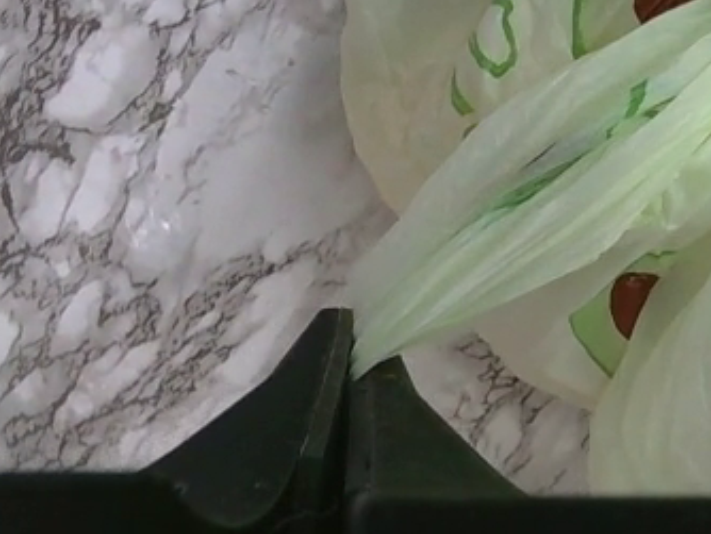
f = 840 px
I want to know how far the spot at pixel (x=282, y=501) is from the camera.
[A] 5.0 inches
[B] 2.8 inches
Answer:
B
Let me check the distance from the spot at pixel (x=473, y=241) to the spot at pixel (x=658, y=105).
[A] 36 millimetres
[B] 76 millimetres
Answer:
A
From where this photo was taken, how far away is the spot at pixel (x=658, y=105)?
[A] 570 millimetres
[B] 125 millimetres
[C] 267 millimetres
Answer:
B
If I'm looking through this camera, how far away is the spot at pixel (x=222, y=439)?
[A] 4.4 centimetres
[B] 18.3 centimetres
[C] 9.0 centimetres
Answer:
C
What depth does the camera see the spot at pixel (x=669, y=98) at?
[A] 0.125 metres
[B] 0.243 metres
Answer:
A
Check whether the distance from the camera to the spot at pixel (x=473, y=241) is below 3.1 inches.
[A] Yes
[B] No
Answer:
B
